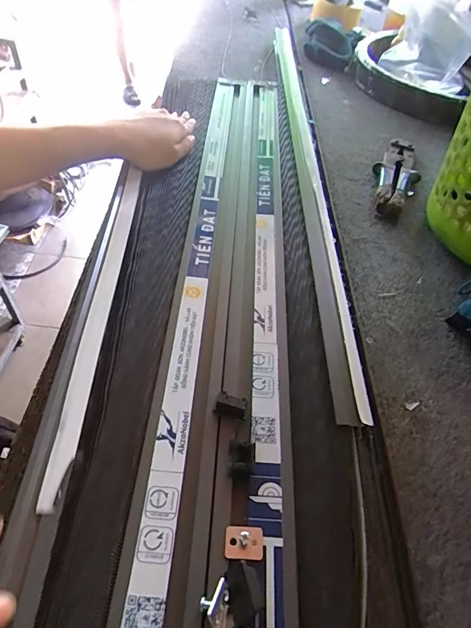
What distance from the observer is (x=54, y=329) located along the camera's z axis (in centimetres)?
156.2

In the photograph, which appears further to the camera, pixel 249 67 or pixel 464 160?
pixel 249 67

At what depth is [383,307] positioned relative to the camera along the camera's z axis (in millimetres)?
380

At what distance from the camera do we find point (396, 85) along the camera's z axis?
27.00 inches

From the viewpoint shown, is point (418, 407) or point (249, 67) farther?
point (249, 67)

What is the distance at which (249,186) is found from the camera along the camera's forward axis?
17.97 inches

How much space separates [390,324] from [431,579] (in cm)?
19.9

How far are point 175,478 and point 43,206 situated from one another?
5.668 feet

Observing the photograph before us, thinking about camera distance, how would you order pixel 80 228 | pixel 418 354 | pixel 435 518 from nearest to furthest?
1. pixel 435 518
2. pixel 418 354
3. pixel 80 228

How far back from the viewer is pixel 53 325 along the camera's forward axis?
5.208 ft

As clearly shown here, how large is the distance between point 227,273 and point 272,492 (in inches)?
7.64

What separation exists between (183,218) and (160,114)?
0.144 metres

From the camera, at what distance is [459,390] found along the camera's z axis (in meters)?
0.322

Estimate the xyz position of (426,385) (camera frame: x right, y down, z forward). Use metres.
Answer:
(0.157, 0.059, 0.323)

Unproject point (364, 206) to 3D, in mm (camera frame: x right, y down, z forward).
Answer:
(157, -131, 478)

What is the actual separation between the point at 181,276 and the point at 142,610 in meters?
0.241

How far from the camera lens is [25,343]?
1505mm

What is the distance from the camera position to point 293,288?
0.358 meters

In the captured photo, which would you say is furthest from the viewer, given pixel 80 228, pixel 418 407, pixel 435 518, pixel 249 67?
pixel 80 228

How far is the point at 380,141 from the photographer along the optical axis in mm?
596

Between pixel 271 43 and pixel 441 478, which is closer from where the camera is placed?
pixel 441 478

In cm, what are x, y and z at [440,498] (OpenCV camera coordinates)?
(13.9, 12.5, 26.7)

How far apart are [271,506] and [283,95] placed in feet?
1.958
